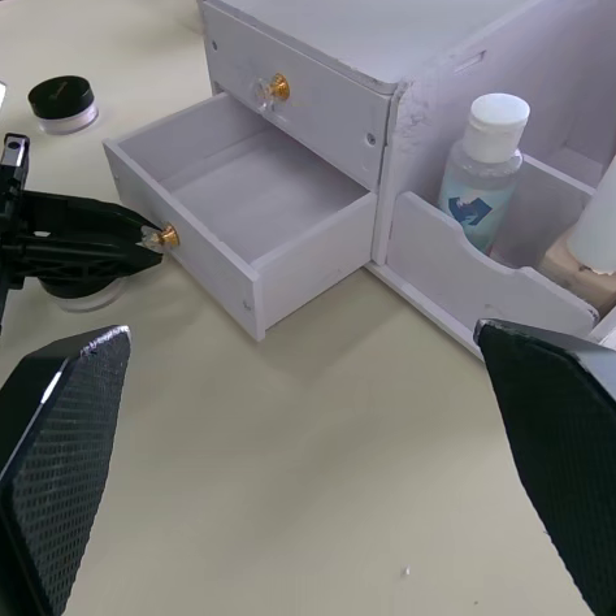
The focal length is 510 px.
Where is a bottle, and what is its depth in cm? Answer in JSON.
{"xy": [486, 160], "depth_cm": 21.6}
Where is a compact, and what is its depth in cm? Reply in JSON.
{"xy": [63, 102], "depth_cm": 41.8}
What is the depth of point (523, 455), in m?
0.086
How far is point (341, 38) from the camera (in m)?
0.241
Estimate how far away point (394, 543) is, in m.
0.210
